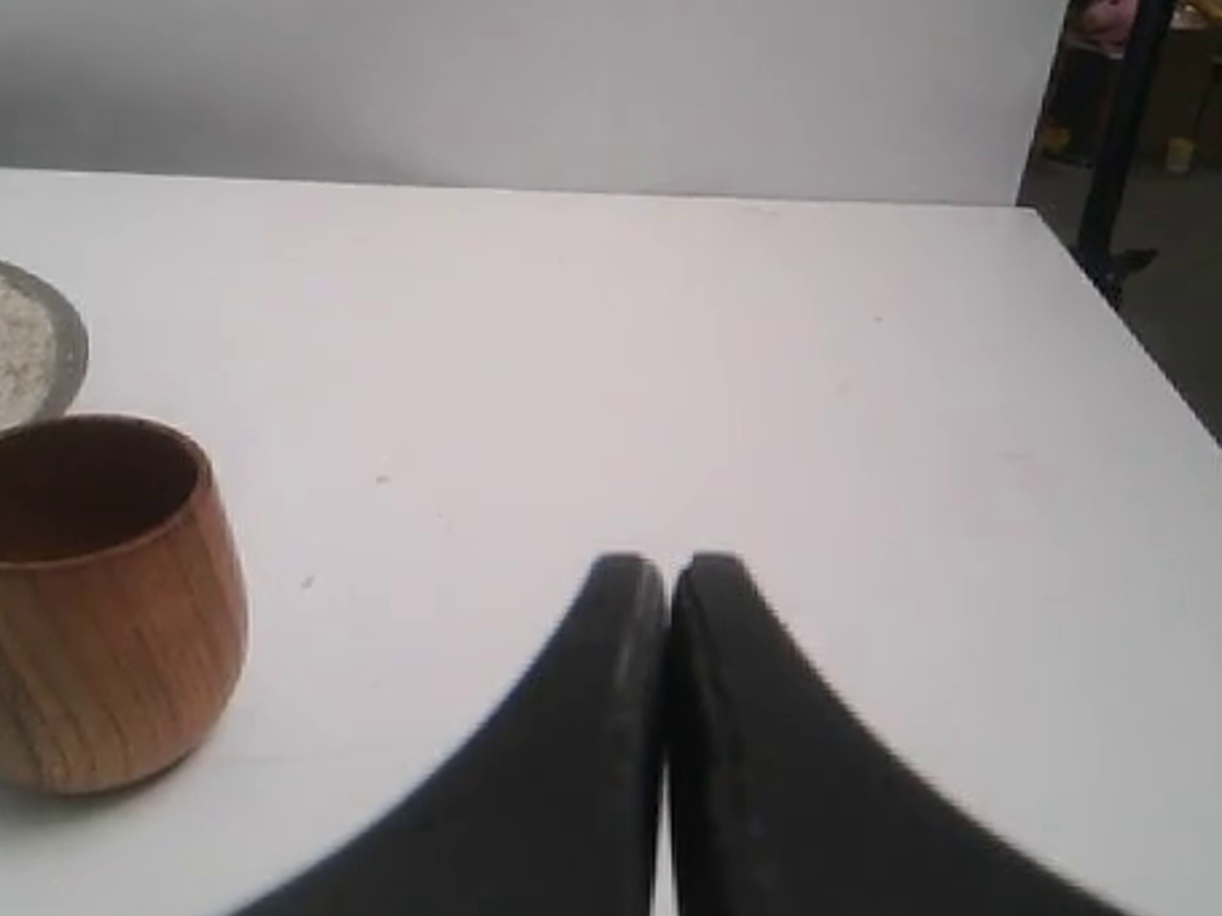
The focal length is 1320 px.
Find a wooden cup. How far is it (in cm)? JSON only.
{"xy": [68, 651], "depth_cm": 30.5}
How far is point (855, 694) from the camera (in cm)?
39.2
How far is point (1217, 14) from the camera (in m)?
3.364
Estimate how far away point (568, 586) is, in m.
0.425
